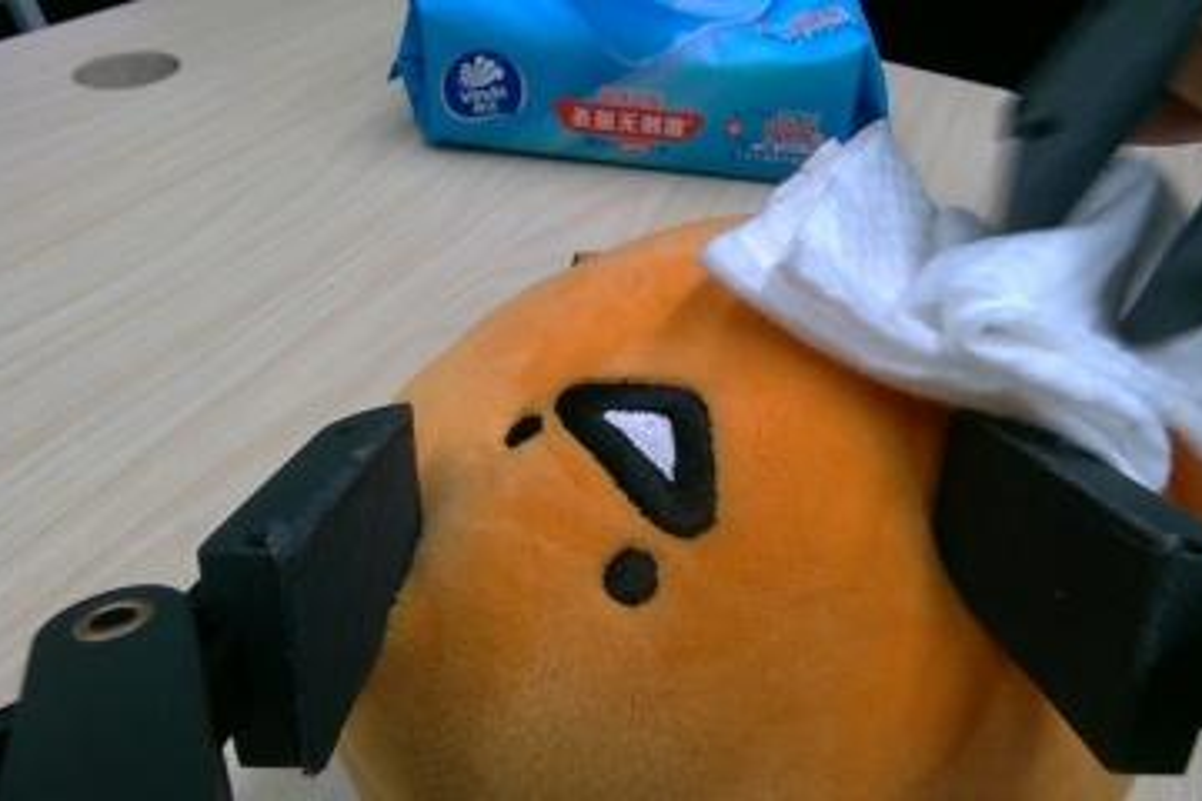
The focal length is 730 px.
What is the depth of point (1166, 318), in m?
0.087
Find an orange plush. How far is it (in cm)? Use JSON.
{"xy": [686, 629], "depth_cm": 8.3}
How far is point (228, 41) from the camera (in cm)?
40.1
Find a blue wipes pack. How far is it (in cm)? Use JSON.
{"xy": [709, 88], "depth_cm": 28.8}
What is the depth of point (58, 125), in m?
0.328
